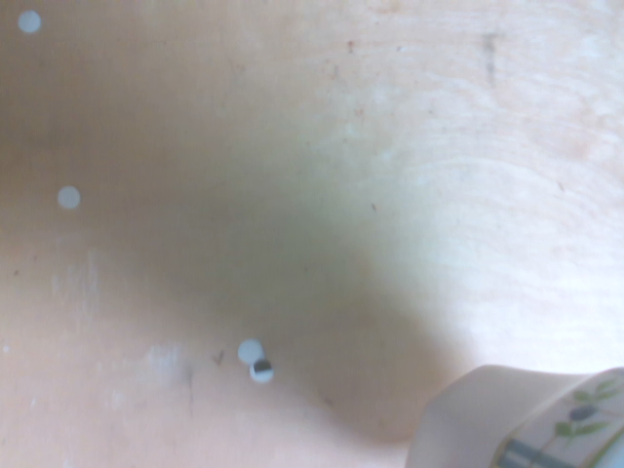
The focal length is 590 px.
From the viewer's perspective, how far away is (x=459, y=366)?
210 mm

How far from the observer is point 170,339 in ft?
0.677

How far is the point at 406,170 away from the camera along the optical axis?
211 millimetres

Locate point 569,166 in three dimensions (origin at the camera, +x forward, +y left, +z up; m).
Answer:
(0.213, -0.092, 0.022)

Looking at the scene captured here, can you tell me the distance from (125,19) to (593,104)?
168 mm

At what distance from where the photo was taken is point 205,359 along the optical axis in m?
0.207

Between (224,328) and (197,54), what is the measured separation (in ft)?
0.316

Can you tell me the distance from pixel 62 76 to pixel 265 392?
13.0 centimetres

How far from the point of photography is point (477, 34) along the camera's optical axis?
21.2 cm

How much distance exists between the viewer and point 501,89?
21.2cm

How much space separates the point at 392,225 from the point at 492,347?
0.056 meters

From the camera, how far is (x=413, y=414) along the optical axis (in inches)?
8.20

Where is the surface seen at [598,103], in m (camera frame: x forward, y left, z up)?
(0.214, -0.102, 0.045)

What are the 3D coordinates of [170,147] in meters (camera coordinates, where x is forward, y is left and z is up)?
(0.207, 0.050, 0.028)

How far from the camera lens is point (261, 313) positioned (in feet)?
0.682

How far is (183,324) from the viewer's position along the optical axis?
207 millimetres

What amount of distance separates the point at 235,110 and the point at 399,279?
83mm

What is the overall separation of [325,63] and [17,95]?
4.19 inches
